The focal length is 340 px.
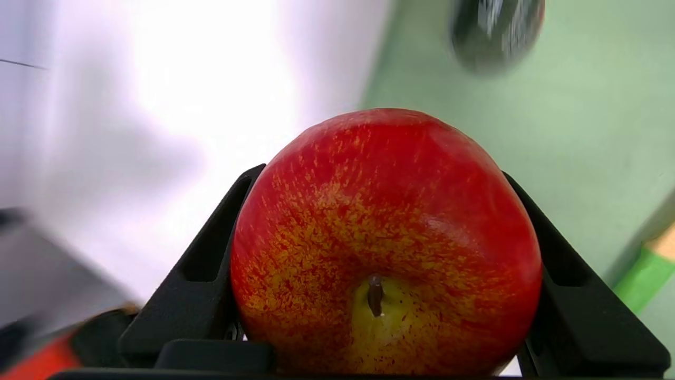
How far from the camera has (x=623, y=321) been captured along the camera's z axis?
0.070 meters

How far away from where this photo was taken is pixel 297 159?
0.073m

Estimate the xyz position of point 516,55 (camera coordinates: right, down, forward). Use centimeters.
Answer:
(10.9, -8.7, 21.2)

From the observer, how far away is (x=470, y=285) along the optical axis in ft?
0.228

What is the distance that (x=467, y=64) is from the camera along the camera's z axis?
0.224m

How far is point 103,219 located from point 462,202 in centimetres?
43.8

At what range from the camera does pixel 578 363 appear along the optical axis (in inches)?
2.58

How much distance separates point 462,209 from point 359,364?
0.043 m

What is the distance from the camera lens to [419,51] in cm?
23.6

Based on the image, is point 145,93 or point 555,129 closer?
point 555,129

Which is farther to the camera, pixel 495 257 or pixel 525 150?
pixel 525 150

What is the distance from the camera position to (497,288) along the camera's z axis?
6.9 cm

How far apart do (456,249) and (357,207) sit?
0.021 meters

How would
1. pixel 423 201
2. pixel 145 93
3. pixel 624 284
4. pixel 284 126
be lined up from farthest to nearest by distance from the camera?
pixel 145 93 > pixel 284 126 > pixel 624 284 > pixel 423 201

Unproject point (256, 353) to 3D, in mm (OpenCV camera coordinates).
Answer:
(-15, 29, 63)

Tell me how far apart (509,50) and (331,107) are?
128 mm

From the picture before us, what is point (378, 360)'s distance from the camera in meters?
0.079
